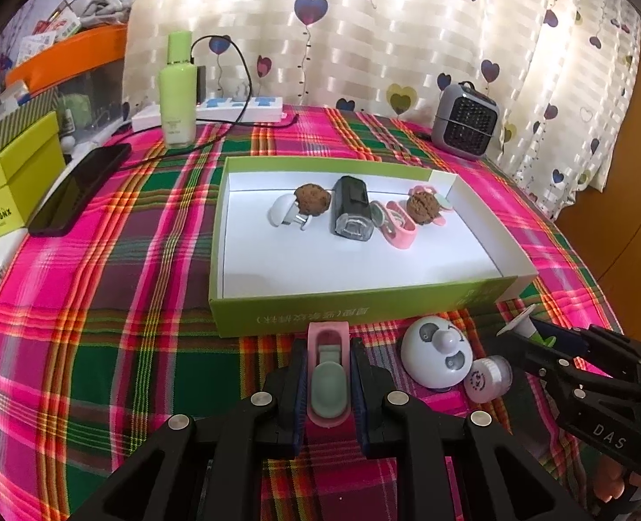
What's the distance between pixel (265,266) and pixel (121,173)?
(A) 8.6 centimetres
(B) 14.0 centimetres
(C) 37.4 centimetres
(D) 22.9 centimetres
D
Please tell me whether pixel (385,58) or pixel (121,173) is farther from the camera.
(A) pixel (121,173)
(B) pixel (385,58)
B
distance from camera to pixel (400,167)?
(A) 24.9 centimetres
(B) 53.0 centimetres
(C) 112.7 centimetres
A
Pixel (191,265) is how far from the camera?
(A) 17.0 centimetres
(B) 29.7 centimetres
A
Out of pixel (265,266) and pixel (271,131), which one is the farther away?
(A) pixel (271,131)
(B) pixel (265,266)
A
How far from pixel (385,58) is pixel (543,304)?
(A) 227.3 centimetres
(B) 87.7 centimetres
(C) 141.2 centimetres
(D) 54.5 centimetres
D
